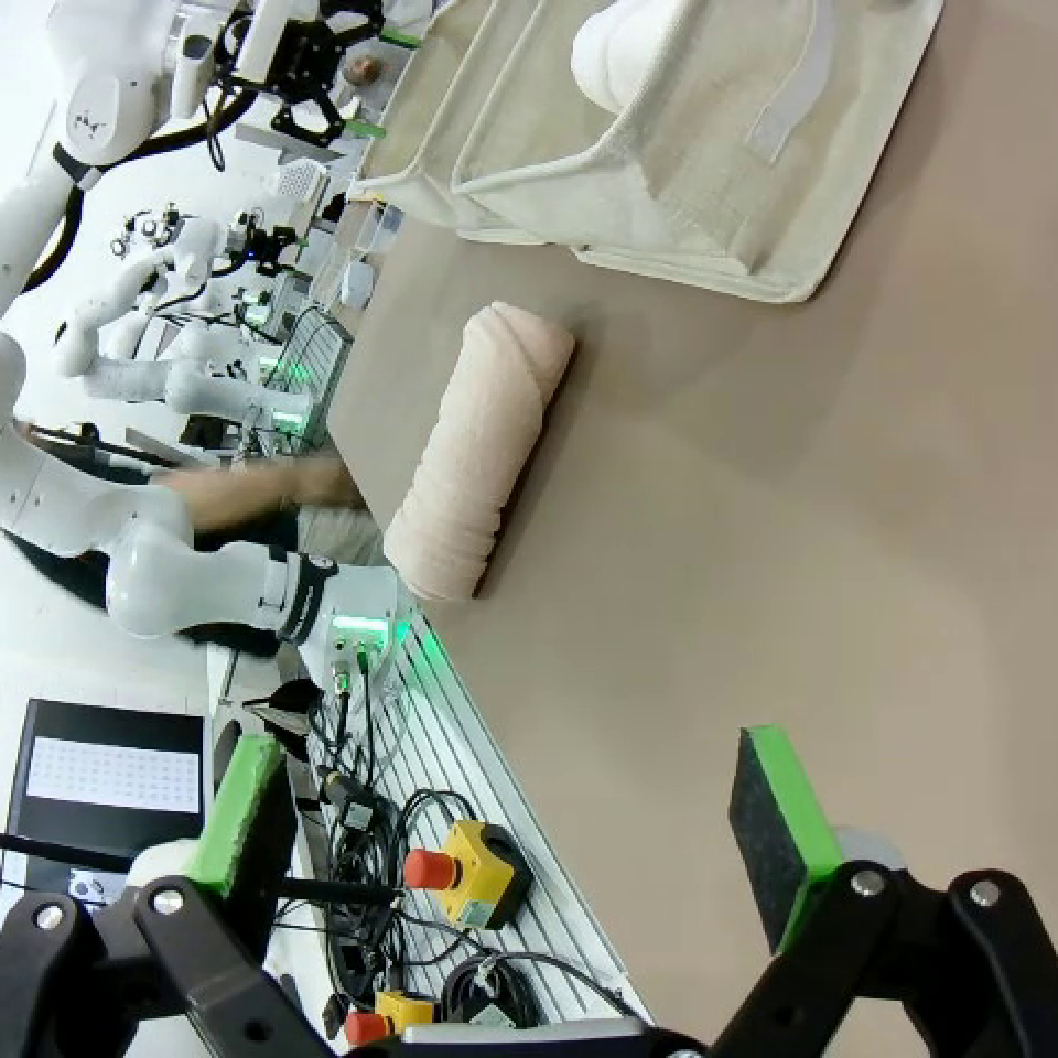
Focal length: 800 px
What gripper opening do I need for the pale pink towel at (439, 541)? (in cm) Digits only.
6.6
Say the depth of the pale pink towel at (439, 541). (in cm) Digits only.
55.2
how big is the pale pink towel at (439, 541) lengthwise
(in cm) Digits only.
21.1
